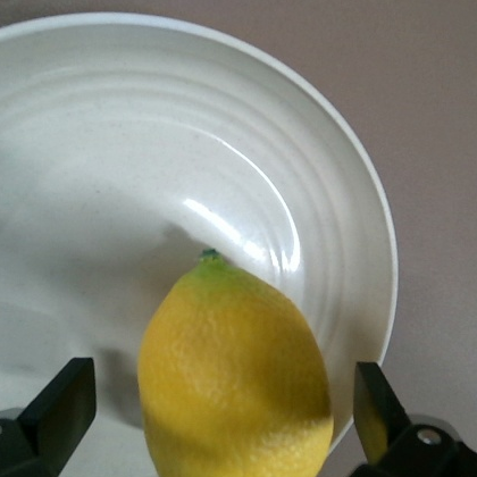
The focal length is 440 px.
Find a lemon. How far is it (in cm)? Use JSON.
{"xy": [233, 378], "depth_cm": 12.0}
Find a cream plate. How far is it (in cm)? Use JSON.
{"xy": [72, 153], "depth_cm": 14.1}
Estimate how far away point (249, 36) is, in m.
0.160
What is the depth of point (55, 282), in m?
0.148
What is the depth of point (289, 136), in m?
0.159
